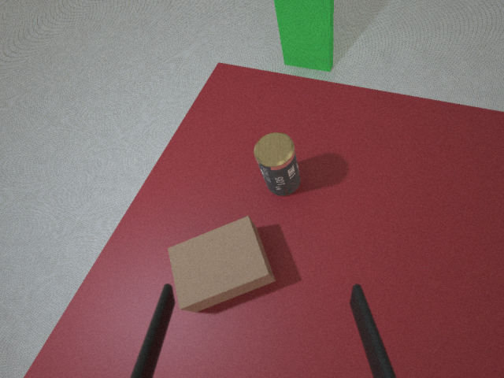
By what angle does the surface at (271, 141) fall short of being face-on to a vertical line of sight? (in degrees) Approx. 0°.
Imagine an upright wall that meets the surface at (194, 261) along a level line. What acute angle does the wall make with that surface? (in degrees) Approx. 90°.
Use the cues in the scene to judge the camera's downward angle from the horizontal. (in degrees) Approx. 61°.
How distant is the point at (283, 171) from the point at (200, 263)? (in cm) Approx. 20 centimetres.
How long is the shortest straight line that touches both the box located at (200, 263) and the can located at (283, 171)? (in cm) Approx. 7 centimetres.
